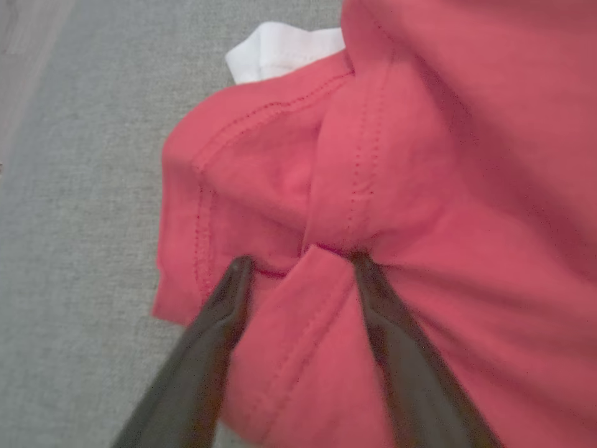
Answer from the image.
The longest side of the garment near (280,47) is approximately 4 cm.
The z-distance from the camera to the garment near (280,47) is 11 cm.
